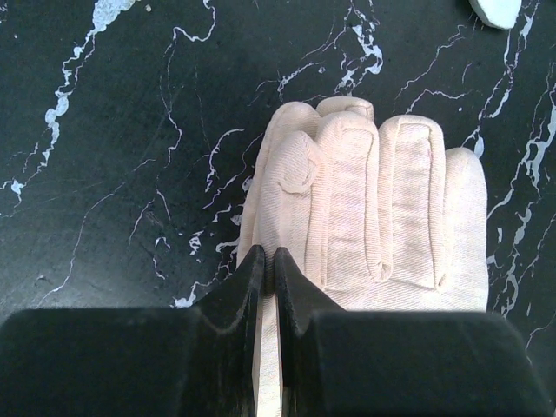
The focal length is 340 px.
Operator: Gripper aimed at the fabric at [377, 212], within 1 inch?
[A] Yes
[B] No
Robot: B
